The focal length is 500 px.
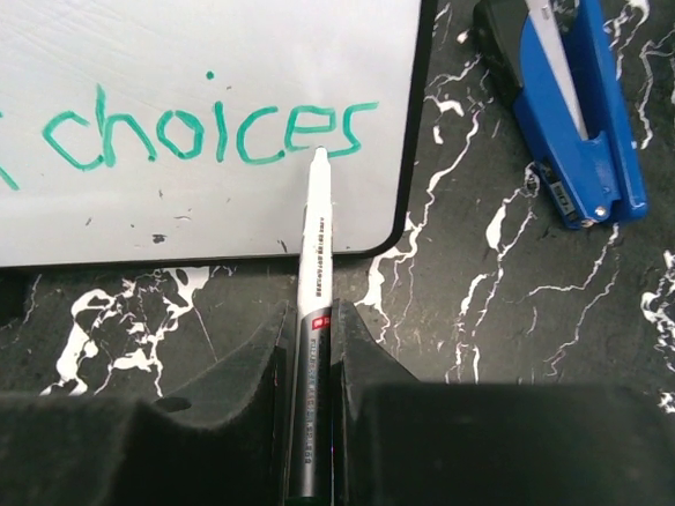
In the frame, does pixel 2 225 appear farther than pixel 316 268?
Yes

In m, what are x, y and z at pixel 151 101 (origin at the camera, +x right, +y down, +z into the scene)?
(-0.070, -0.057, 0.189)

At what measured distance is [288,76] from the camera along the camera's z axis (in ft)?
0.619

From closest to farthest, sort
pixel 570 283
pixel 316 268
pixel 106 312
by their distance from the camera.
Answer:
pixel 316 268, pixel 106 312, pixel 570 283

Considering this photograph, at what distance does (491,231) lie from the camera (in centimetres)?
28.6

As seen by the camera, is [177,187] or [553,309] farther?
[553,309]

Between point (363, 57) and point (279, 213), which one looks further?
point (279, 213)

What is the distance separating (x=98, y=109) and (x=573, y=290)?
0.255 meters

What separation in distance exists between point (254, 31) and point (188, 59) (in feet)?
0.085

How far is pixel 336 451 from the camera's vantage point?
111mm

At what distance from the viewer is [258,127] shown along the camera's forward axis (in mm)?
203

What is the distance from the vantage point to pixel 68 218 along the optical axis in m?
0.223

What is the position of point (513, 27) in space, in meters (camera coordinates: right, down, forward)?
(0.100, -0.128, 0.281)

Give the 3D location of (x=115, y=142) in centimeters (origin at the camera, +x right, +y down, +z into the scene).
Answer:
(-8.9, -4.4, 19.9)

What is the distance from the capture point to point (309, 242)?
155 mm

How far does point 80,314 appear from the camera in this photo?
0.263m

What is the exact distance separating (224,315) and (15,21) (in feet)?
0.518

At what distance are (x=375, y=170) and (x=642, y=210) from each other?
0.490ft

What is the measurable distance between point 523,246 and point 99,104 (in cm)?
22.5

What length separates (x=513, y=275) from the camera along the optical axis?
0.926ft

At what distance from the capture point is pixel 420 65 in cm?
19.0

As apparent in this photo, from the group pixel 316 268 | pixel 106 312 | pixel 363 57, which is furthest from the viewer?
pixel 106 312

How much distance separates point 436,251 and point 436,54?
0.122 metres
